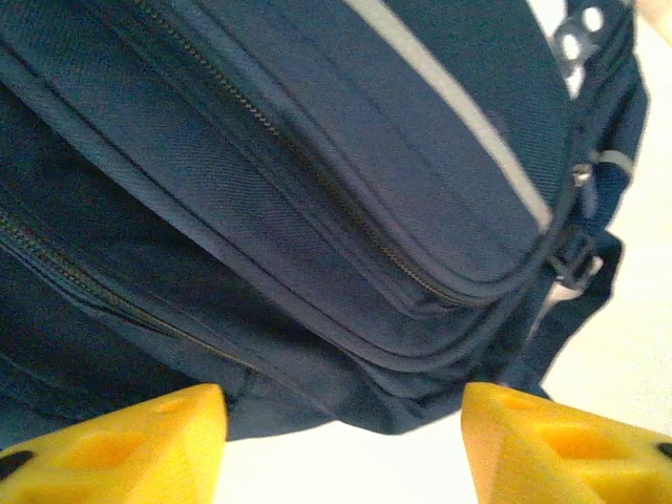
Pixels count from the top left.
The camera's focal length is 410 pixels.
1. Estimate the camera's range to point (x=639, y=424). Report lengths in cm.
35.2
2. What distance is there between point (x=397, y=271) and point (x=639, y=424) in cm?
35.8
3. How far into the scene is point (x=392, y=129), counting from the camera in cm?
12.2
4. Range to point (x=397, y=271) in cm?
13.1
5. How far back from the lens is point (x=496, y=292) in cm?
14.7
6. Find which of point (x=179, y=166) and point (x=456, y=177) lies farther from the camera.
point (x=456, y=177)
